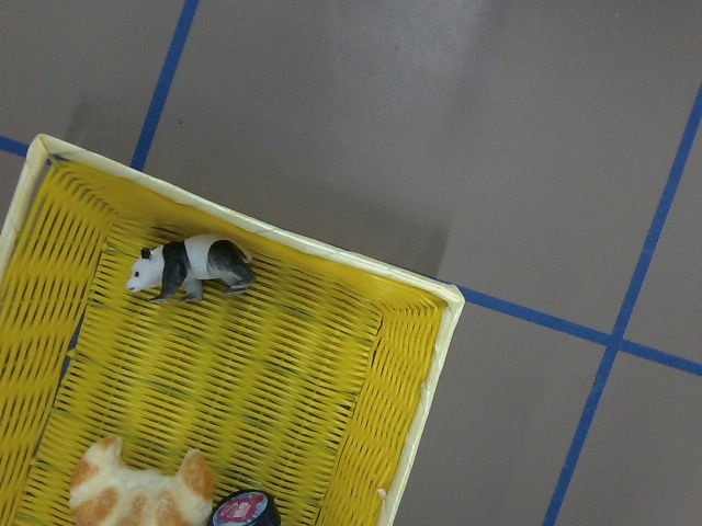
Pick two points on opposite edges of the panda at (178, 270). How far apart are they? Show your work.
Real span ≈ 8.4 cm
Edge pixels: (129, 279), (250, 259)
Span in the image = √((250 - 129)² + (279 - 259)²) = 123 px
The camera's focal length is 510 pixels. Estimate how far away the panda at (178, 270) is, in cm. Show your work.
Depth = focal length × real span / span in the image = 510 × 8.4 / 123 = 34.8 cm
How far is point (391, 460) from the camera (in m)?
0.35
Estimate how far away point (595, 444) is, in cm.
42.2
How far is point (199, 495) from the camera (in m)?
0.37
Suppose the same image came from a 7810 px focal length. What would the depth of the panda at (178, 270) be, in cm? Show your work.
Depth = focal length × real span / span in the image = 7810 × 8.4 / 123 = 533.4 cm
